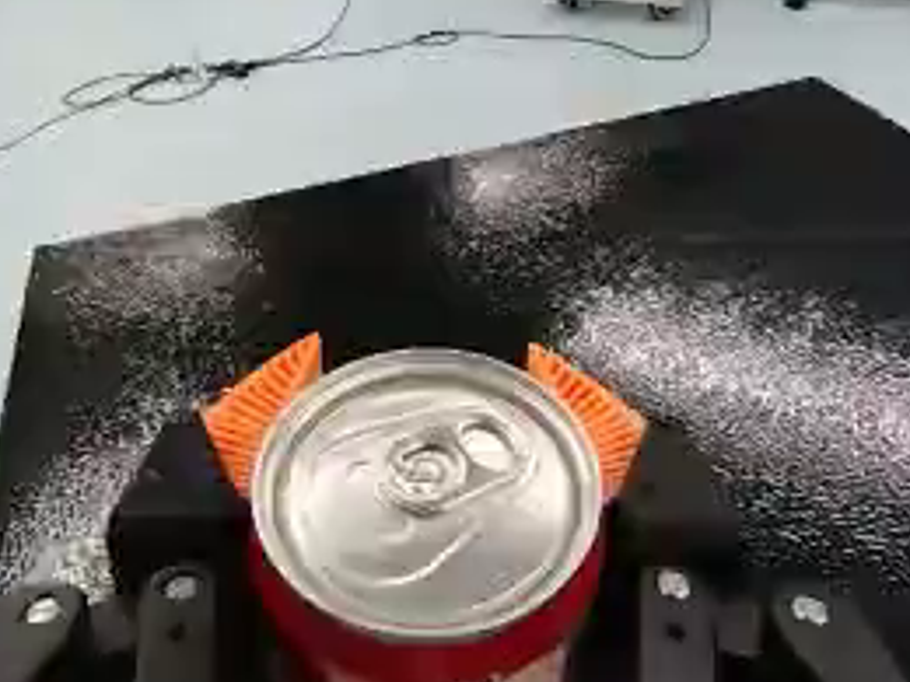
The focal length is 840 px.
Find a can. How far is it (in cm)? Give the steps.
Location: (428, 498)
Edge pixels: (274, 629), (575, 629)
Apparent size = 575 - 274 = 301 px
True size: about 4.7 cm
Depth = focal length * true size / apparent size = 840 * 4.7 / 301 = 13.1 cm
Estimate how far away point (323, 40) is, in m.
2.878
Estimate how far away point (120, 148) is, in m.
2.284
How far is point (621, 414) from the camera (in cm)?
17.1
